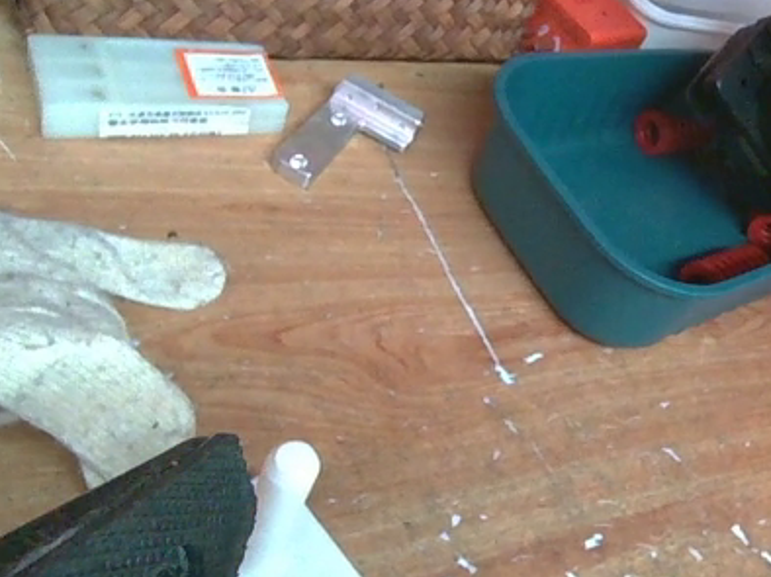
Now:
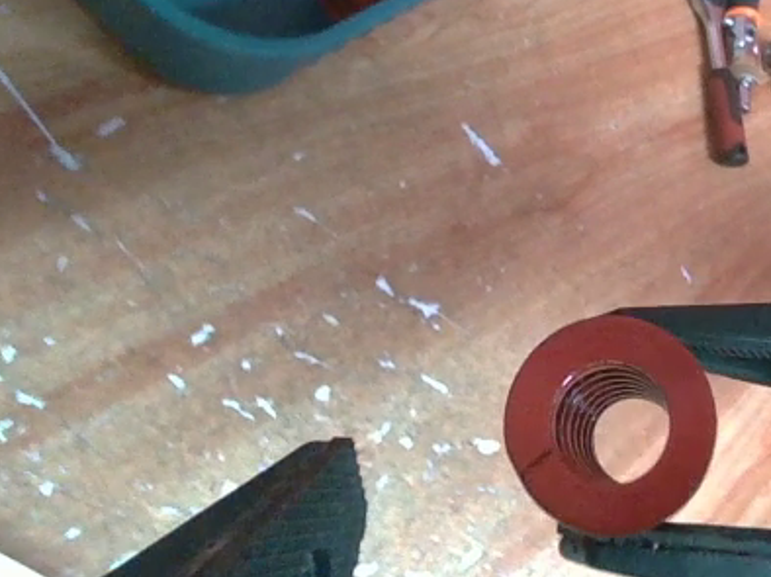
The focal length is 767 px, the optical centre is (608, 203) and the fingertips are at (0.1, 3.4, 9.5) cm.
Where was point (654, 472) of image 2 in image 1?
out of view
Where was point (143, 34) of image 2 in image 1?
[572, 285]
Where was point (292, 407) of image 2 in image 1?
out of view
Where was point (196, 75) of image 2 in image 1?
[599, 323]
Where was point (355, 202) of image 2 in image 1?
[710, 451]
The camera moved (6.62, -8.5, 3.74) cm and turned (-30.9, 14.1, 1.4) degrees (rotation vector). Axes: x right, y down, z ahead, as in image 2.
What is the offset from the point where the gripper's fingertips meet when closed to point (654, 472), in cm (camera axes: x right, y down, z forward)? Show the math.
In image 1: out of view, so can't triangulate
Depth by eye ≈ 10.6 cm
Right of the camera = (x - centre x) × depth / focal length = (654 - 608) × 10.6 / 767 = 0.6 cm
Down from the camera = (y - centre y) × depth / focal length = (472 - 203) × 10.6 / 767 = 3.7 cm
Offset = (right, down, depth) - fingertips = (0.6, 3.7, 10.6) - (0.1, 3.4, 9.5) = (0.5, 0.3, 1.1) cm
Would the fingertips close on that exact spot? maybe
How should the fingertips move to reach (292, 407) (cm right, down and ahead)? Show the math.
In image 1: out of view, so can't triangulate
Depth by eye ≈ 28.9 cm
Right of the camera = (x - centre x) × depth / focal length = (292 - 608) × 28.9 / 767 = -11.9 cm
Down from the camera = (y - centre y) × depth / focal length = (407 - 203) × 28.9 / 767 = 7.7 cm
Offset = (right, down, depth) - fingertips = (-11.9, 7.7, 28.9) - (0.1, 3.4, 9.5) = (-12.0, 4.3, 19.4) cm
Would the fingertips close on that exact spot? no
